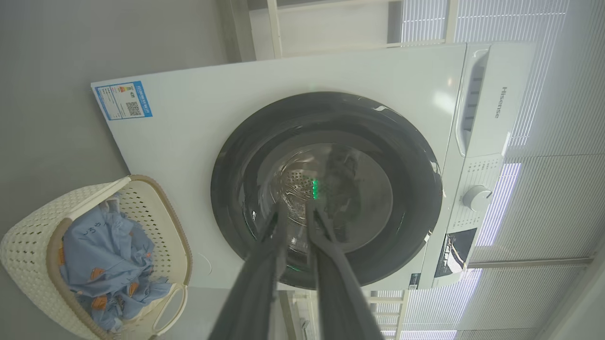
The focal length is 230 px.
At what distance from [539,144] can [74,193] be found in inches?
66.80

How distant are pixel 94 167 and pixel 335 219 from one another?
51.0 cm

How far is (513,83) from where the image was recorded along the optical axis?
0.364 m

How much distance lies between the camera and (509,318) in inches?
64.32

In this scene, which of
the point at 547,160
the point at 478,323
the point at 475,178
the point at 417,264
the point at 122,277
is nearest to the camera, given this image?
the point at 122,277

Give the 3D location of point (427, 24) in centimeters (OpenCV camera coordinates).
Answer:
(52.3, -57.7, 94.8)

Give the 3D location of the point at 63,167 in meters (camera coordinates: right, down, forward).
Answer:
(-0.412, 0.007, 0.393)

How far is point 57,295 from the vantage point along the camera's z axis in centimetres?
27.7

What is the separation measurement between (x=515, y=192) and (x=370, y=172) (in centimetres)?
125.8

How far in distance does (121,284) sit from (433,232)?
59.0cm

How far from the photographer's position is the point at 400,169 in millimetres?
429

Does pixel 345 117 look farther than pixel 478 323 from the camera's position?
No

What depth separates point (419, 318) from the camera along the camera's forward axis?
5.701 feet

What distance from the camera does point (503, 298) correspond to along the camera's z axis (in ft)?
5.112

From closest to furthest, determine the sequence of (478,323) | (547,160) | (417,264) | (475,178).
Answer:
1. (475,178)
2. (417,264)
3. (547,160)
4. (478,323)

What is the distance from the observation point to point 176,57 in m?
0.703

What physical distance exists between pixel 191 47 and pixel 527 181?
1.662m

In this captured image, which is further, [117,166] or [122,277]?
[117,166]

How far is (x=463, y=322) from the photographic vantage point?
67.20 inches

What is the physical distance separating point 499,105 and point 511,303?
6.492ft

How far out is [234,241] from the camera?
0.524 meters

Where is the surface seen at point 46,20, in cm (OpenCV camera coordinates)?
(-43.1, -24.5, 36.9)

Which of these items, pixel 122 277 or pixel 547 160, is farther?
pixel 547 160
